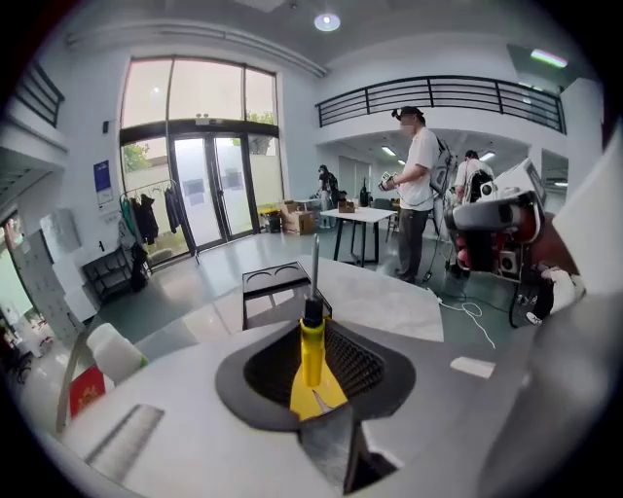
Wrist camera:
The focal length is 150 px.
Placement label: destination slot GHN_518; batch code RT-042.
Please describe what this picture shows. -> A wide-angle view from a gripper shows a hand tool above a pale table in a bright, high-ceilinged room, with several people, a robotic arm, glass doors and hanging clothes in the background.
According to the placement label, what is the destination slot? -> GHN_518
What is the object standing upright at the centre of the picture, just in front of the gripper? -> It is a screwdriver with a yellow and black handle.
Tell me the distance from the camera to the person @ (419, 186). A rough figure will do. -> 1.0 m
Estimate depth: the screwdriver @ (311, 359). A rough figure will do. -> 0.1 m
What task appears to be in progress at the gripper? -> Handling a screwdriver over a table.
